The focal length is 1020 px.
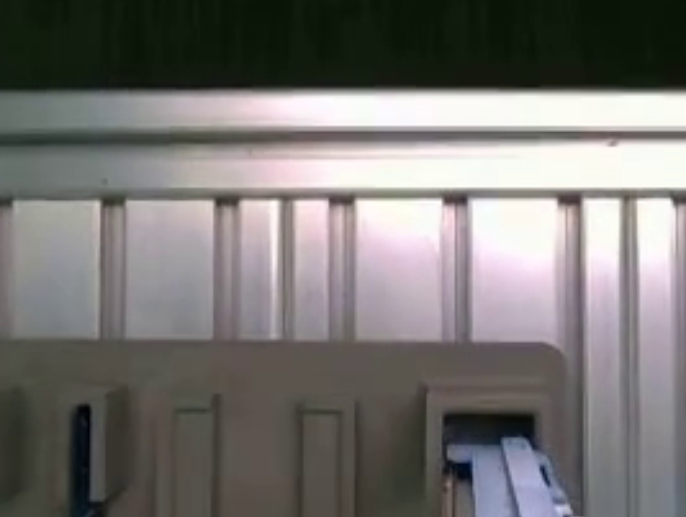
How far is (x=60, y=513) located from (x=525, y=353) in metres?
0.16

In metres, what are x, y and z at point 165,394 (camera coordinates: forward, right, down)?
(0.347, -0.058, 0.045)

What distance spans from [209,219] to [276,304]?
3.7cm

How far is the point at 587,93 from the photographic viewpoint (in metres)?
0.34

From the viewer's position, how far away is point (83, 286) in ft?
1.18

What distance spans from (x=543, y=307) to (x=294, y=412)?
91 millimetres

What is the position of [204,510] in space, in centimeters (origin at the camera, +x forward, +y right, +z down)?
(34.0, -4.4, 8.2)

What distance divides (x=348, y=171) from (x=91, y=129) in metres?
0.09

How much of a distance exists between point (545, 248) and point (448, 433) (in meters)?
0.07

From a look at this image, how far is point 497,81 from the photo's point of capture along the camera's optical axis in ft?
3.80

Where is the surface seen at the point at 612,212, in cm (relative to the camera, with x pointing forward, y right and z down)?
(34.4, 9.4, -1.6)

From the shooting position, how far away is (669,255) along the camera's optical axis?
34.1 centimetres

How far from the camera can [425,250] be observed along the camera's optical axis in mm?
350

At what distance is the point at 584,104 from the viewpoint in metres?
0.34

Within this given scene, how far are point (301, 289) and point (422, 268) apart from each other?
4.2 centimetres

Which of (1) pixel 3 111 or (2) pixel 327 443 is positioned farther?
(1) pixel 3 111

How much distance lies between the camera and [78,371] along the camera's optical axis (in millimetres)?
353

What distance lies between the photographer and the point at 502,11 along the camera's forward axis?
1.16 m

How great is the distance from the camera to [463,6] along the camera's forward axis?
1161mm
